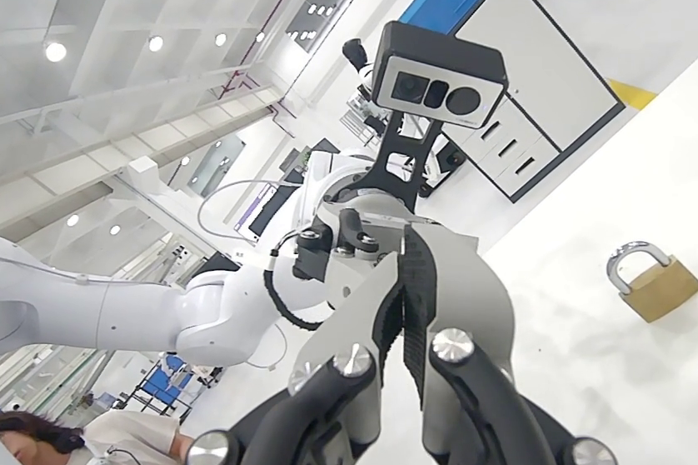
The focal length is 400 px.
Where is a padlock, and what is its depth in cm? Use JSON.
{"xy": [665, 287], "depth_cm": 26.5}
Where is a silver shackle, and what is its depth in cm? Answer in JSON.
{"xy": [624, 251], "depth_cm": 26.9}
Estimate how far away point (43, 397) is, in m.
4.34
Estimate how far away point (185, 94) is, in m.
5.36
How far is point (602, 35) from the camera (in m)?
2.88
